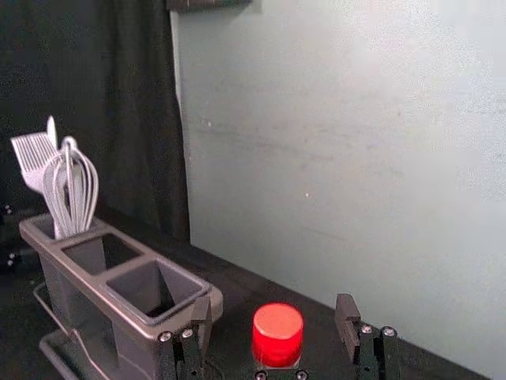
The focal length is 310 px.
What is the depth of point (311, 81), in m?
0.696
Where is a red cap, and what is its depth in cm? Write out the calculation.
Position in the image: (277, 333)
Edges: (251, 335), (303, 335)
Size in pixels = 303 - 251 = 52 px
True size ~ 3.0 cm
Distance = focal length * true size / size in pixels = 310 * 3.0 / 52 = 17.9 cm
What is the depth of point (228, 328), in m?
0.407
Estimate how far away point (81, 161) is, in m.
0.320
